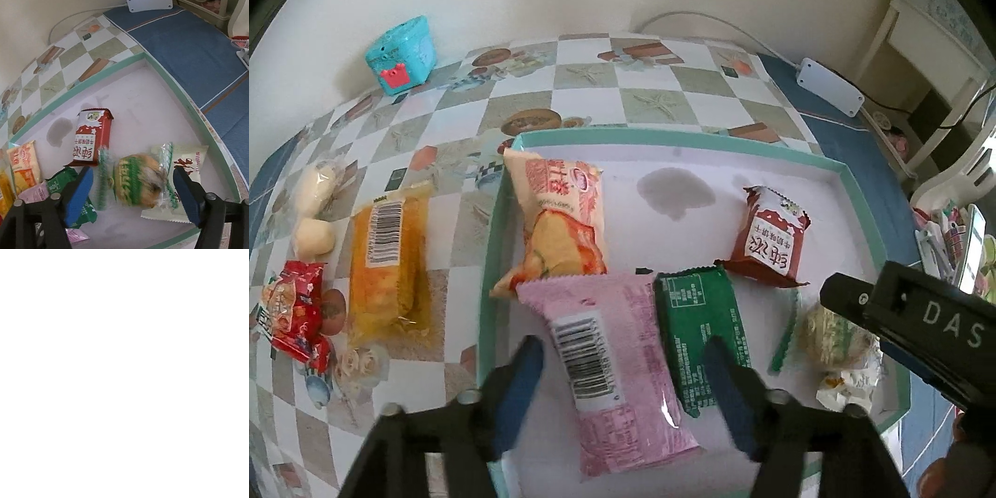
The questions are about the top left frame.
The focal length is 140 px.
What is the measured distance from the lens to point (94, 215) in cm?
14.3

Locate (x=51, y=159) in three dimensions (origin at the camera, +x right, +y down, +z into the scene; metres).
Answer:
(-0.118, 0.054, 0.198)

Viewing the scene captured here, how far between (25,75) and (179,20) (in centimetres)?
42.8

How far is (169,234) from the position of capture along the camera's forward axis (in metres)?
0.125

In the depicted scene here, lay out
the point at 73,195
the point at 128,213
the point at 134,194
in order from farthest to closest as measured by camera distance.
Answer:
the point at 128,213 > the point at 134,194 > the point at 73,195

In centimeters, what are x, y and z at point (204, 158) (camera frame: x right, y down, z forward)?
(8.6, 3.6, 13.1)

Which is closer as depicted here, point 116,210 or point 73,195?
point 73,195

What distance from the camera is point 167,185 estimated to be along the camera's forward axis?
0.127m

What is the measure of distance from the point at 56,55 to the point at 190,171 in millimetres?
368

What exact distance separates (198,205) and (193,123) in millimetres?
112

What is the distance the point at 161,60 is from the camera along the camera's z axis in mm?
210

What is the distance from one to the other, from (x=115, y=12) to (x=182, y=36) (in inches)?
8.81

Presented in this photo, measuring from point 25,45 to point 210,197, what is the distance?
49.6 cm

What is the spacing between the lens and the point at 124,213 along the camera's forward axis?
147mm

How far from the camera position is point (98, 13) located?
1.025 feet

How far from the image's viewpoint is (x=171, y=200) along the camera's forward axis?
125 millimetres

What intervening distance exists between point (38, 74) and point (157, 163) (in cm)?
33.6

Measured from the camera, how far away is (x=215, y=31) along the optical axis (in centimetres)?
21.0

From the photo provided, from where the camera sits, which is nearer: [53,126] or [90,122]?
[90,122]

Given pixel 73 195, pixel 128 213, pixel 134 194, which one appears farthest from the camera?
pixel 128 213

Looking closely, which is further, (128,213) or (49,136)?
(49,136)

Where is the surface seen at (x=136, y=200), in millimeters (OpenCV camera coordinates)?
(11, 76, 124)

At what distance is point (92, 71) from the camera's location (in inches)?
9.25
